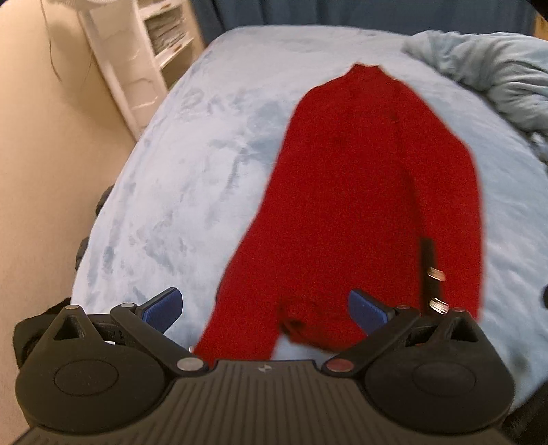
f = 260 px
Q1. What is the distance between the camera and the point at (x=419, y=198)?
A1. About 29 centimetres

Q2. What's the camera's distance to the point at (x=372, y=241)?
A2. About 27 centimetres

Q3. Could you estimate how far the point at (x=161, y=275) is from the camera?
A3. About 28 centimetres

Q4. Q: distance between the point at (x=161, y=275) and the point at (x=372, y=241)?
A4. About 25 centimetres

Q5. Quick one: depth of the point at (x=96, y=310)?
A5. About 26 centimetres

